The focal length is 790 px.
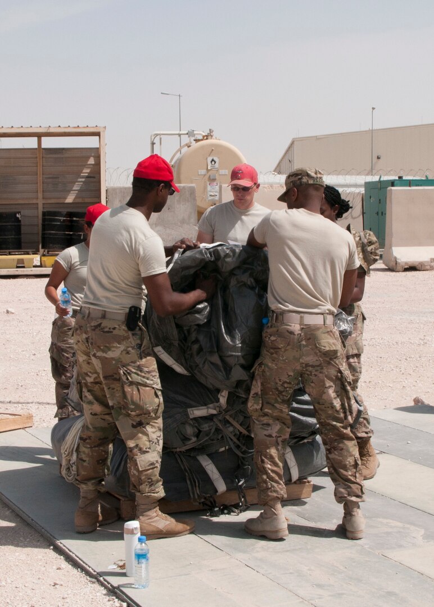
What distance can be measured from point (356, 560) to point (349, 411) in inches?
30.1

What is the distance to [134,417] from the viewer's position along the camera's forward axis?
412 centimetres

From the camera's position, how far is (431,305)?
13961 millimetres

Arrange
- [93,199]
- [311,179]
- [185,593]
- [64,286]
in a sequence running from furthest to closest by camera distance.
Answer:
[93,199] → [64,286] → [311,179] → [185,593]

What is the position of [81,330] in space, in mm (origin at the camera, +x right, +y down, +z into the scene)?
(-730, 147, 4234)

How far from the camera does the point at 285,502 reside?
191 inches

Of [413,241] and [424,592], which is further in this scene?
[413,241]

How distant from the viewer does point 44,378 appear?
8797 millimetres

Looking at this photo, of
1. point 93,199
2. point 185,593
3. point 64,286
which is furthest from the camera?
point 93,199

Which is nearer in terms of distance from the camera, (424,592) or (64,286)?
(424,592)

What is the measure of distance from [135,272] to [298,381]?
3.51ft

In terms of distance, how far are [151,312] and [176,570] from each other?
143 centimetres

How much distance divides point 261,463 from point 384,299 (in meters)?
10.9

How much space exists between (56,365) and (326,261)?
2611mm

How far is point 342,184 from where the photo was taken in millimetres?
31781

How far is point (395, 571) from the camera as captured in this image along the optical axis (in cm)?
383

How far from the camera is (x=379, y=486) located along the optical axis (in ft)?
16.9

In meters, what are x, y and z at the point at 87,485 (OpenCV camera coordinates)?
(-0.71, 1.00, 4.33)

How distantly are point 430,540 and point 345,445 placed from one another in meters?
0.69

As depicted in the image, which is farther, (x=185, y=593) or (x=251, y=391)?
(x=251, y=391)

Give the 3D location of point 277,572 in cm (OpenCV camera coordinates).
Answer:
(29, 130, 381)

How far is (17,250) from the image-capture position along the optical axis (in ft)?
59.8

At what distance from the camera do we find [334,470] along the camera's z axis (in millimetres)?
4250
